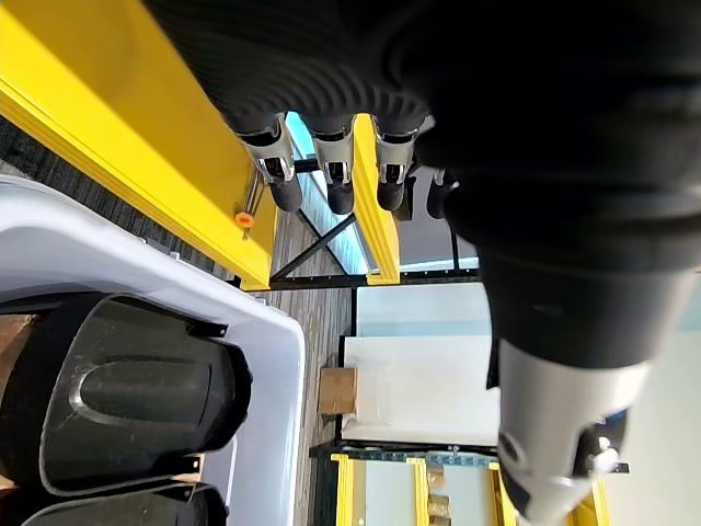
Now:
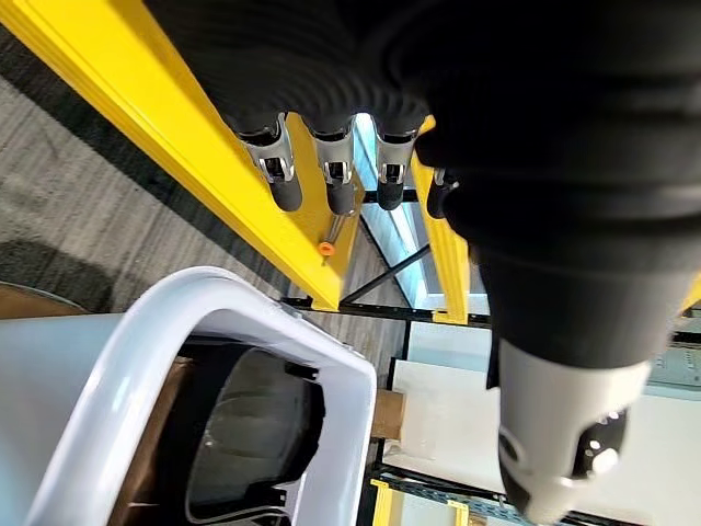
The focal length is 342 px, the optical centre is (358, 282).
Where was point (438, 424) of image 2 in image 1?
[392, 391]
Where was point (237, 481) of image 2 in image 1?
[137, 455]
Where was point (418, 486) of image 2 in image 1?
[377, 451]
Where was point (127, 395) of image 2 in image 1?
out of view
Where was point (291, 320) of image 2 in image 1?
[162, 256]
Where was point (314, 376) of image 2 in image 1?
[223, 333]
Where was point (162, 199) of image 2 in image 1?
[31, 173]
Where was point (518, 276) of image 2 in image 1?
on the gripper
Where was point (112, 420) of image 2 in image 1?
out of view
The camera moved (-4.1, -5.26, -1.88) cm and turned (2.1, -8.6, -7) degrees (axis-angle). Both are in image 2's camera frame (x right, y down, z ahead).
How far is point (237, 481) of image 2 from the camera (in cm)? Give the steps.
In image 1: (137, 455)
Lens distortion: small
Without the rotation = (137, 455) rotated by (-2.1, 8.6, 7) degrees = (183, 432)
Disparity in x = 183 - 237 = -54 px
Pixels from centre = 183 - 358 = -175 px
Depth = (focal length * move right - pixels from centre * move ahead) / disparity = (342 * (-4.1) - (-175) * (-1.88)) / (-54) = (-1402.2 - 329) / (-54) = -1731.2 / (-54) = 32.1 cm
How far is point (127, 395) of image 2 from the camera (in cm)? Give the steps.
In image 1: out of view, so can't triangulate
Depth by eye ~ 14.4 cm
